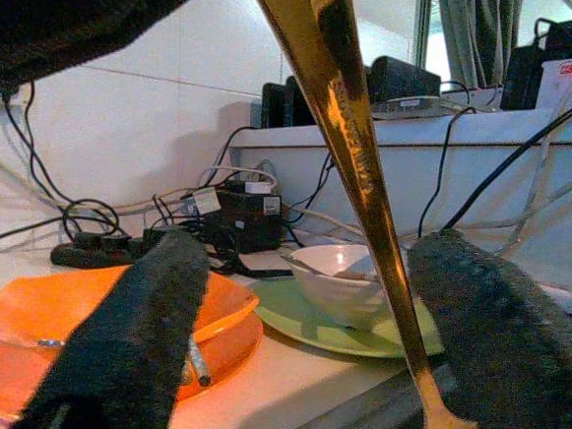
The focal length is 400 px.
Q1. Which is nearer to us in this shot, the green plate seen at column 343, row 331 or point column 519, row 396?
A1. Point column 519, row 396, it seems.

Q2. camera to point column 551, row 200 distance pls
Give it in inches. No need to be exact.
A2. 15 inches.

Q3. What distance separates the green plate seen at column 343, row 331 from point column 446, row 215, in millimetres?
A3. Around 217 millimetres.

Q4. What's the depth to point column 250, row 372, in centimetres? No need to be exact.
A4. Around 32 centimetres.

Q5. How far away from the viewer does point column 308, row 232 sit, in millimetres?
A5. About 720 millimetres.

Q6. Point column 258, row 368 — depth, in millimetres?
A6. That's 323 millimetres.

